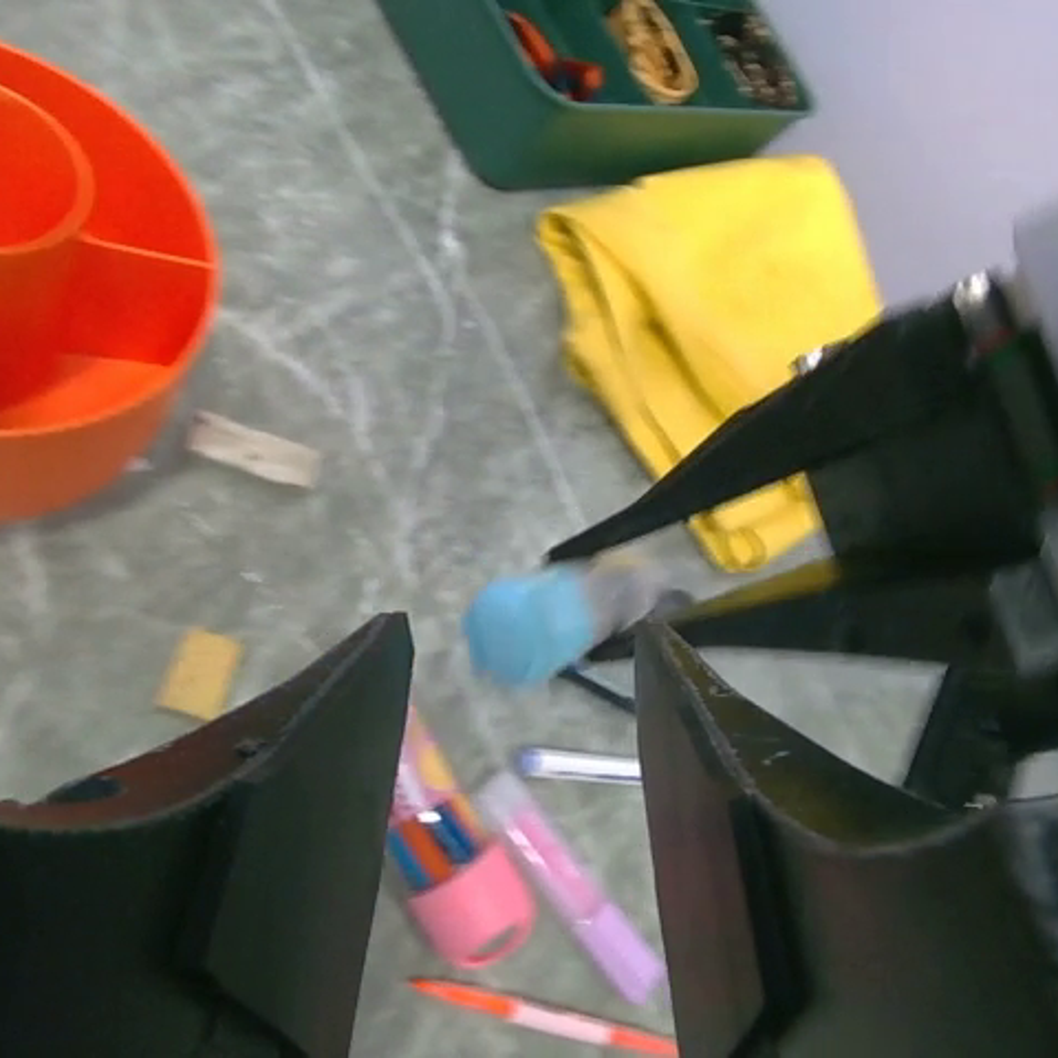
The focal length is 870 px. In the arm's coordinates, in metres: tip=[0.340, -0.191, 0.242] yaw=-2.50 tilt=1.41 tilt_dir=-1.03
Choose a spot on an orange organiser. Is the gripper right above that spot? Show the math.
Orange organiser: at (36, 254)
Going straight down, the gripper lands at: (209, 828)
Gap right in the picture ≈ -0.103 m
Gap up in the picture ≈ 0.129 m
Picture right, in the arm's axes = (cos(yaw), sin(yaw)) = (cos(-2.50), sin(-2.50)) = (-0.801, -0.598)
Picture up, in the arm's axes = (-sin(yaw), cos(yaw)) = (0.598, -0.801)
Move = gap right × picture right + gap up × picture up = -0.103 × (-0.801, -0.598) + 0.129 × (0.598, -0.801) = (0.160, -0.042) m
New position = tip + move = (0.340, -0.191) + (0.160, -0.042) = (0.500, -0.233) m
Length of the move = √(0.160² + (-0.042)²) = 0.165 m
Lined up (within 0.02 m)? 0.165 ≥ 0.02, so no
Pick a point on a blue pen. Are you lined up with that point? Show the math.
Blue pen: at (413, 871)
Going straight down, the gripper lands at: (209, 828)
Gap right in the picture ≈ 0.070 m
Gap up in the picture ≈ -0.012 m
Picture right, in the arm's axes = (cos(yaw), sin(yaw)) = (cos(-2.50), sin(-2.50)) = (-0.801, -0.598)
Picture up, in the arm's axes = (-sin(yaw), cos(yaw)) = (0.598, -0.801)
Move = gap right × picture right + gap up × picture up = 0.070 × (-0.801, -0.598) + (-0.012) × (0.598, -0.801) = (-0.063, -0.032) m
New position = tip + move = (0.340, -0.191) + (-0.063, -0.032) = (0.277, -0.223) m
Length of the move = √((-0.063)² + (-0.032)²) = 0.071 m
Lined up (within 0.02 m)? 0.071 ≥ 0.02, so no
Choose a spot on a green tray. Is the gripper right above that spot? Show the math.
Green tray: at (525, 137)
Going straight down, the gripper lands at: (209, 828)
Gap right in the picture ≈ 0.085 m
Gap up in the picture ≈ 0.388 m
Picture right, in the arm's axes = (cos(yaw), sin(yaw)) = (cos(-2.50), sin(-2.50)) = (-0.801, -0.598)
Picture up, in the arm's axes = (-sin(yaw), cos(yaw)) = (0.598, -0.801)
Move = gap right × picture right + gap up × picture up = 0.085 × (-0.801, -0.598) + 0.388 × (0.598, -0.801) = (0.164, -0.362) m
New position = tip + move = (0.340, -0.191) + (0.164, -0.362) = (0.504, -0.553) m
Length of the move = √(0.164² + (-0.362)²) = 0.397 m
Lined up (within 0.02 m)? 0.397 ≥ 0.02, so no
